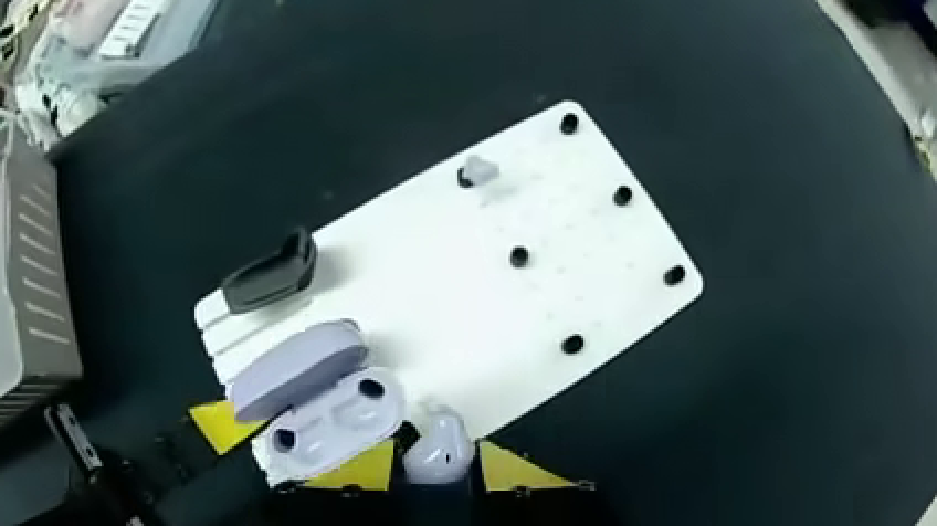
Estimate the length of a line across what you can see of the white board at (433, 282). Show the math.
Actual span ~ 15.9 cm
Edge pixels: (381, 195), (515, 418)
Apparent span = sqrt((515 - 381)**2 + (418 - 195)**2) = 260 px
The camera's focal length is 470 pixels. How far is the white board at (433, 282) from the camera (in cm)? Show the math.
Depth = focal length * actual span / apparent span = 470 * 15.9 / 260 = 28.7 cm
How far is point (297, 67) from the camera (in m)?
0.337
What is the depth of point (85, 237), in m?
0.314
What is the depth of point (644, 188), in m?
0.292
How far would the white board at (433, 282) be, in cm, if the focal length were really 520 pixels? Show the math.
Depth = focal length * actual span / apparent span = 520 * 15.9 / 260 = 31.8 cm
